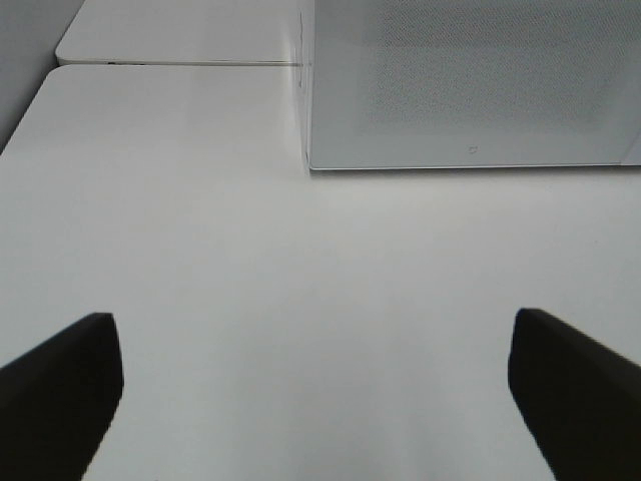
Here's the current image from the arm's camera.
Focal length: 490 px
Along the camera's viewing axis, the point at (297, 335) is 39.0 centimetres out.
Straight-line distance, the point at (295, 214) to the point at (475, 83): 20.2 centimetres.
From the point at (578, 29) to the point at (355, 93) it is 18.8 centimetres.
From the viewpoint of this photo, the point at (578, 29) is 40.8 centimetres away.
The camera depth at the point at (295, 214) is 48.0 centimetres.
The point at (466, 164) is at a depth of 50.9 centimetres.
